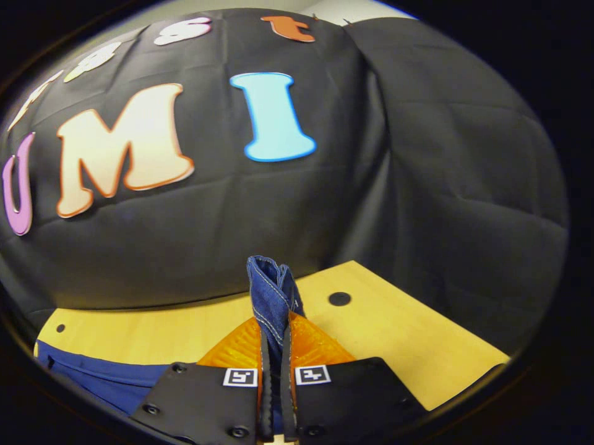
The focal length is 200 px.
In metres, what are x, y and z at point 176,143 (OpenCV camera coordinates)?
(-0.206, -0.161, 0.275)

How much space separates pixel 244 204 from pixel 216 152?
0.123m

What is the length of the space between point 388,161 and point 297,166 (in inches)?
12.86

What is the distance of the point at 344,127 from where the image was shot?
410 mm

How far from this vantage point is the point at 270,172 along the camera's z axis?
1.194ft

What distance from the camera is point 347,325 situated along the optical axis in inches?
12.03

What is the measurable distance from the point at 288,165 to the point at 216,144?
14.5 cm

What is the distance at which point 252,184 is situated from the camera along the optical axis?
0.356 meters

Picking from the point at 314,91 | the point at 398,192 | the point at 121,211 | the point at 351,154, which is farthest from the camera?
the point at 398,192

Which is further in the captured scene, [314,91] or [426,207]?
[426,207]

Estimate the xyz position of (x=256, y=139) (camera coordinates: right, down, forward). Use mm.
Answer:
(-72, -177, 334)

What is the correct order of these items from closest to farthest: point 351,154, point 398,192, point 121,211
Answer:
point 121,211, point 351,154, point 398,192

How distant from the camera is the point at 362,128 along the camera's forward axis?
1.464ft

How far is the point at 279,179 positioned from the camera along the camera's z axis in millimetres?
375

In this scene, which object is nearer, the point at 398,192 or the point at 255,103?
the point at 255,103

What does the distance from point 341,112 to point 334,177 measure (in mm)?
185

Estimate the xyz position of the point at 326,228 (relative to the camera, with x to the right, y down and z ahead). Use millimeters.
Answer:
(71, 17, 470)

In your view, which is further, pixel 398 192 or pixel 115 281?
pixel 398 192

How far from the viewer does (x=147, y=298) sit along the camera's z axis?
13.24 inches

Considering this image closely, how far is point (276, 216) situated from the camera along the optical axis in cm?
39.6

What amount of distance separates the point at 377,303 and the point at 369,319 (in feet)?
0.165

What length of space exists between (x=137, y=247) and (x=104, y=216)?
0.103 meters

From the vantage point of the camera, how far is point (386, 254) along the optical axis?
0.631 metres
